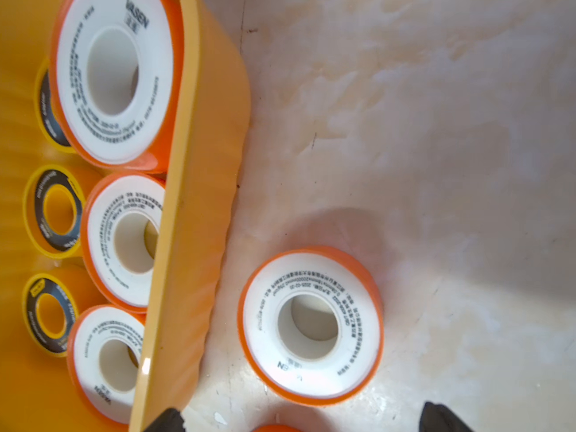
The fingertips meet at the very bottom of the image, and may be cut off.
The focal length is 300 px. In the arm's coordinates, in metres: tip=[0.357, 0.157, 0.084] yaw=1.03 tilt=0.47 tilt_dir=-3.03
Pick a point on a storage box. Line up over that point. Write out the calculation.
Storage box: pixel (200, 204)
Going straight down, the gripper lands at: (337, 362)
Gap right in the image ~ -0.053 m
Gap up in the image ~ 0.067 m
Image right, in the arm's axes = (cos(yaw), sin(yaw)) = (cos(1.03), sin(1.03)) = (0.515, 0.857)
Image up, in the arm's axes = (-sin(yaw), cos(yaw)) = (-0.857, 0.515)
Move = gap right * image right + gap up * image up = -0.053 * (0.515, 0.857) + 0.067 * (-0.857, 0.515) = (-0.085, -0.011) m
New position = tip + move = (0.357, 0.157) + (-0.085, -0.011) = (0.272, 0.146) m
Length of the move = sqrt((-0.085)**2 + (-0.011)**2) = 0.086 m
Lined up before the move (within 0.02 m)? 0.086 >= 0.02, so no
